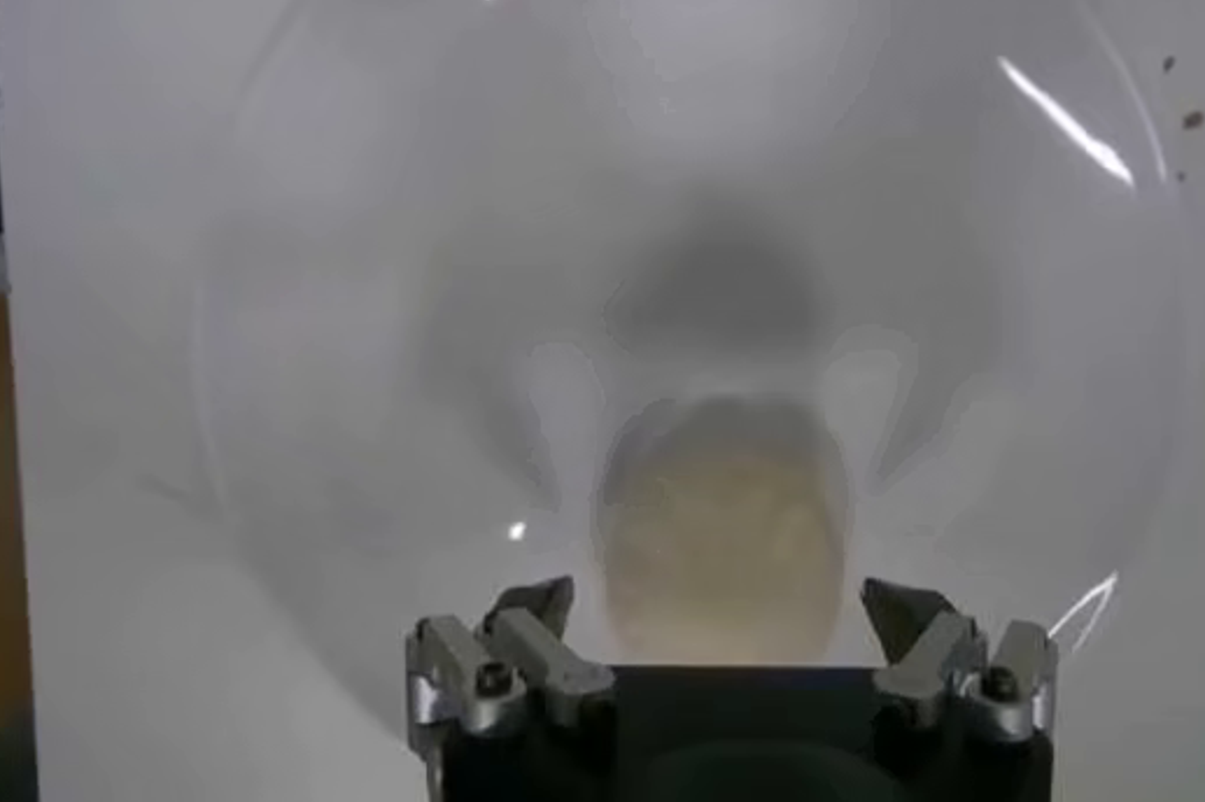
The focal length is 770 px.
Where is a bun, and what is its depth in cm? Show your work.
Pixel: (719, 542)
Opposite edges: (595, 529), (847, 529)
Span in pixels = 847 - 595 = 252 px
True span ≈ 8.8 cm
Distance = focal length * true span / span in pixels = 770 * 8.8 / 252 = 26.9 cm
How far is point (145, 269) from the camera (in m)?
0.246
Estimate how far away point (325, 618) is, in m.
0.257
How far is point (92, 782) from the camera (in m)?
0.256
